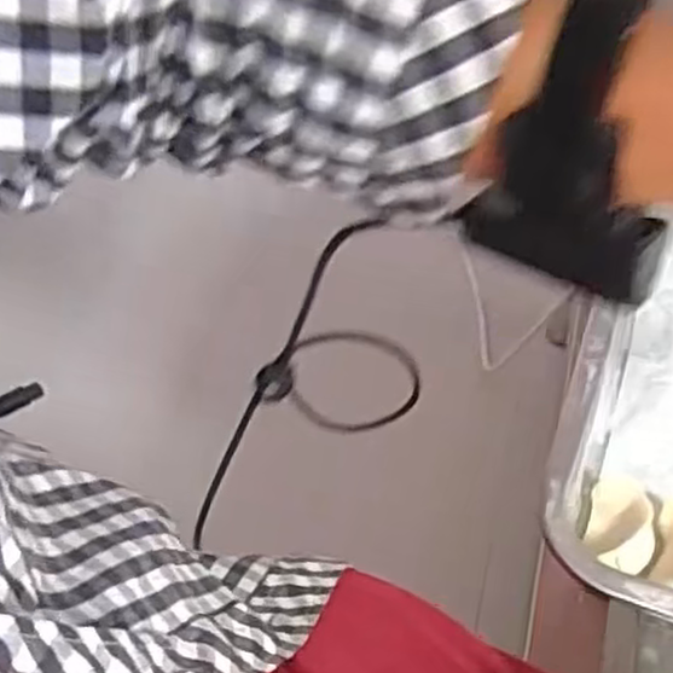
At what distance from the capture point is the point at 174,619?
313 mm

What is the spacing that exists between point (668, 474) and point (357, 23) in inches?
10.52

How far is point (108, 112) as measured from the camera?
0.28 metres

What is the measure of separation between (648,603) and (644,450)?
0.11 meters

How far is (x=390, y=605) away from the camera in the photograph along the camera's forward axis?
434 millimetres

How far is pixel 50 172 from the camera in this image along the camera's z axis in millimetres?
303

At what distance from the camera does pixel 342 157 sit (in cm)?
30.4

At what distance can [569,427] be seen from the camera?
0.39 m

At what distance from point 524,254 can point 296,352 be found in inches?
7.98

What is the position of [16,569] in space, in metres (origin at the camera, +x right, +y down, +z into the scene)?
(-0.091, 0.067, 0.251)

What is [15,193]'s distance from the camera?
0.959 ft

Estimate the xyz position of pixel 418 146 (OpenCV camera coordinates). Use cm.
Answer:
(2.5, -5.6, 29.1)

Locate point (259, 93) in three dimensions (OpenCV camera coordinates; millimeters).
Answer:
(-23, -71, 292)

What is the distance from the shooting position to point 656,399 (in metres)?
0.46

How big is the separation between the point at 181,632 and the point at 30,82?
18.0cm

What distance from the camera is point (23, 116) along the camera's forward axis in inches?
9.81
